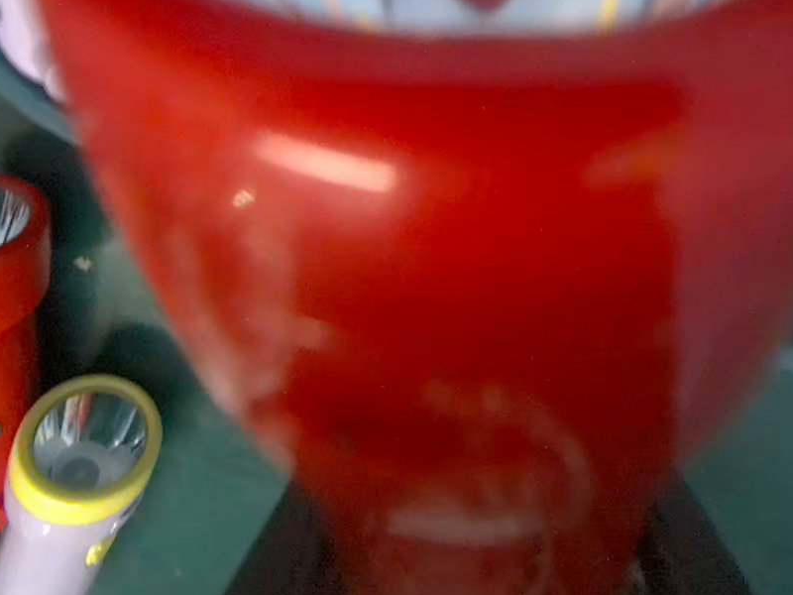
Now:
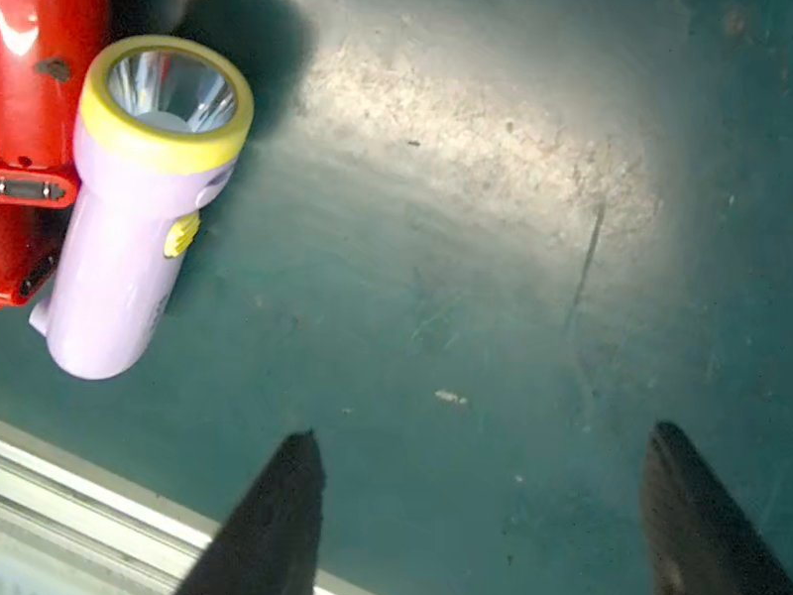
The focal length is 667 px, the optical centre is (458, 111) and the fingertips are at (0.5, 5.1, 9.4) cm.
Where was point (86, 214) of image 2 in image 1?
[13, 542]
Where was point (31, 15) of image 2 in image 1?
out of view
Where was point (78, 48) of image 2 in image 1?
[8, 409]
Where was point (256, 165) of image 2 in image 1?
[172, 465]
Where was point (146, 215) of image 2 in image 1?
[64, 545]
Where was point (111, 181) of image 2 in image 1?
[32, 529]
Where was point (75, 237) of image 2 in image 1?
[5, 554]
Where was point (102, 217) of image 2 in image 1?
[28, 547]
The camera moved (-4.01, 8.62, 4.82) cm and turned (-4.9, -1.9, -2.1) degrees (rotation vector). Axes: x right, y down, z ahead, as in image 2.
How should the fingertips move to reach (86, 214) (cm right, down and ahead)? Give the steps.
In image 1: (13, 542)
Lens distortion: small, but non-square pixels can throw off triangulation
Estimated depth ≈ 20.2 cm
Right of the camera ≈ -11.3 cm
Down from the camera ≈ 2.9 cm
Offset = (right, down, depth) - fingertips = (-11.3, 2.9, 20.2) - (0.5, 5.1, 9.4) = (-11.8, -2.2, 10.8) cm
Between the fingers? no
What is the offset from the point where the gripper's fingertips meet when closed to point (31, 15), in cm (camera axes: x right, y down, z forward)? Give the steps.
In image 1: out of view, so can't triangulate
Estimated depth ≈ 18.1 cm
Right of the camera ≈ -11.6 cm
Down from the camera ≈ -2.4 cm
Offset = (right, down, depth) - fingertips = (-11.6, -2.4, 18.1) - (0.5, 5.1, 9.4) = (-12.1, -7.5, 8.7) cm
Between the fingers? no
